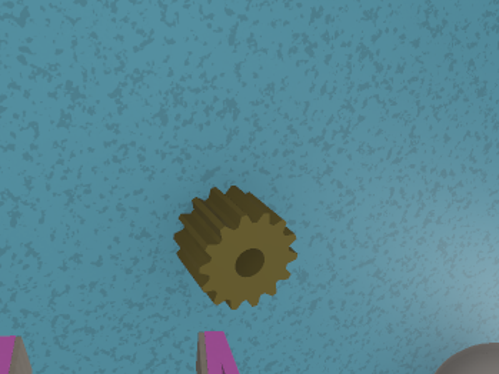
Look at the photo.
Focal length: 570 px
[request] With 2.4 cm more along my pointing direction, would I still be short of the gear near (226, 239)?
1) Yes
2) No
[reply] 1) Yes
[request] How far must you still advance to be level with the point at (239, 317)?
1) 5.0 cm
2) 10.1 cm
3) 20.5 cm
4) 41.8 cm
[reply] 1) 5.0 cm
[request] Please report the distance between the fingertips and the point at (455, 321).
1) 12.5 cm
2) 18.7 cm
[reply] 2) 18.7 cm
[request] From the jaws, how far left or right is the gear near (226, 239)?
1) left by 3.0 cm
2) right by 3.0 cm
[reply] 2) right by 3.0 cm
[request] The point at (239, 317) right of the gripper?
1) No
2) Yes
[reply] 2) Yes
